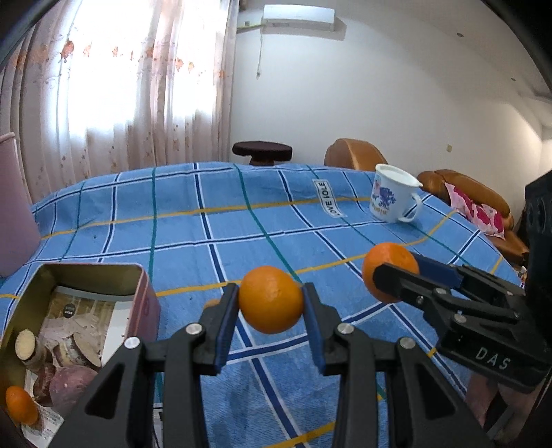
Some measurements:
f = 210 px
Operator: If this picture were rotated 180 degrees, would the white mug end up to the left or right of the orange @ 269,296?
(A) left
(B) right
Robot: (A)
Operator: Is this statement true or false: the white mug is larger than the orange @ 269,296 in real life?
(A) true
(B) false
Robot: (A)
Operator: Panning which way, left or right, would be a mistake if you want the white mug centred in the shot?
(A) left
(B) right
Robot: (A)
Operator: Which would you need a smaller bag to carry, the orange @ 269,296 or the white mug?
(A) the orange
(B) the white mug
Robot: (A)
Operator: If your eyes travel up the frame, which of the orange @ 269,296 or the white mug is the final one they meet?
(A) the orange
(B) the white mug
Robot: (B)
